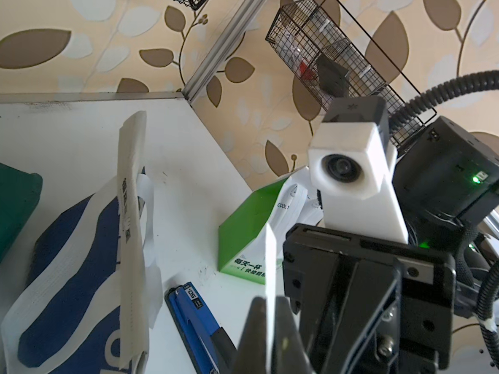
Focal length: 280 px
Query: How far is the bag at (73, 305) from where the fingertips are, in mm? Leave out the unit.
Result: 236
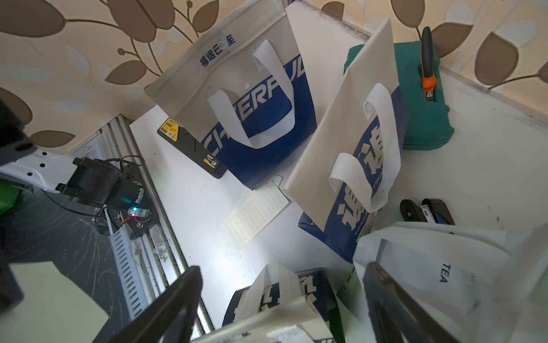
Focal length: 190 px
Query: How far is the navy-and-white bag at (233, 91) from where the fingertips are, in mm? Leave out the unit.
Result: 237
